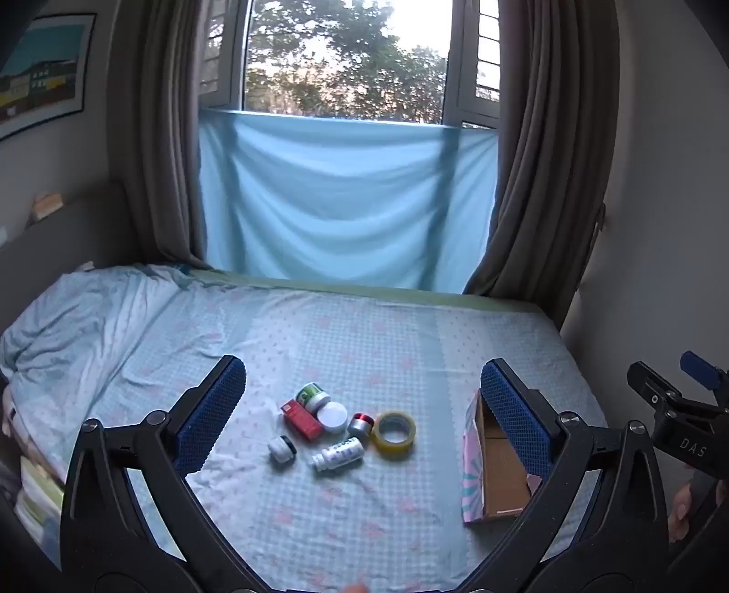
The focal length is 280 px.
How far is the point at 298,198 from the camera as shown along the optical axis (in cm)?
115.5

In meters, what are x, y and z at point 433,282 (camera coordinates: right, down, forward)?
(0.338, 0.007, 1.337)

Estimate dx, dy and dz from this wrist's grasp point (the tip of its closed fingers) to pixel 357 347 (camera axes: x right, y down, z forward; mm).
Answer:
(-19, 165, 705)

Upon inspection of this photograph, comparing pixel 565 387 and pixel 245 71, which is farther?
pixel 245 71

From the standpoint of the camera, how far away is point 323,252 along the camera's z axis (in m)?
1.274

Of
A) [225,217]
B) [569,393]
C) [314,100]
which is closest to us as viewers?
[569,393]

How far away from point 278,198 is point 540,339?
1.208 meters

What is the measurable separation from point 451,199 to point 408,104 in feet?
1.456

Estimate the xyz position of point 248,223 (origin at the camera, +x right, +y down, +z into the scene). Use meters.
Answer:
(-0.546, -0.273, 1.234)

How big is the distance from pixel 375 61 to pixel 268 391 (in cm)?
123.5

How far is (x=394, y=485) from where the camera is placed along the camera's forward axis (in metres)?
0.485

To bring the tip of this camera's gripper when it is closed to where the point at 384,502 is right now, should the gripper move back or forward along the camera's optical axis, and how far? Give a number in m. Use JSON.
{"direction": "forward", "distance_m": 0.316}

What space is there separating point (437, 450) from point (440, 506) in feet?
0.477

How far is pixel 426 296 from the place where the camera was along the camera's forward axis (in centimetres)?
106.3

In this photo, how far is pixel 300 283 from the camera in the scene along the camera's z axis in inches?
43.27

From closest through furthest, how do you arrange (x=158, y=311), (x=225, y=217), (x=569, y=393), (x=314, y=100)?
(x=569, y=393) < (x=158, y=311) < (x=314, y=100) < (x=225, y=217)

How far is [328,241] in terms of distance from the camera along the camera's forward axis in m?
1.247

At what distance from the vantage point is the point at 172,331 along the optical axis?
0.793 m

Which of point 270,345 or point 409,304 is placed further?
point 409,304

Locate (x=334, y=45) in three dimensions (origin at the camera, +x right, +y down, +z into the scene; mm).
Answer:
(-122, -971, 853)

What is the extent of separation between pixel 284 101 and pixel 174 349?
3.454ft

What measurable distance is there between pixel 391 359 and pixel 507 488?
0.495 metres

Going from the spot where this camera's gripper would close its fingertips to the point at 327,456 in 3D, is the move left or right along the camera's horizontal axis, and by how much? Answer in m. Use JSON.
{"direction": "left", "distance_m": 0.074}

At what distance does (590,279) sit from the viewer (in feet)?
2.973

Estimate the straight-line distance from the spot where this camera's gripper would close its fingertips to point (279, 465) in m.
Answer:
0.558

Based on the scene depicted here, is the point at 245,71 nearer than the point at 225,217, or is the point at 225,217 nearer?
the point at 245,71

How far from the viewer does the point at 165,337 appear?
0.765 metres
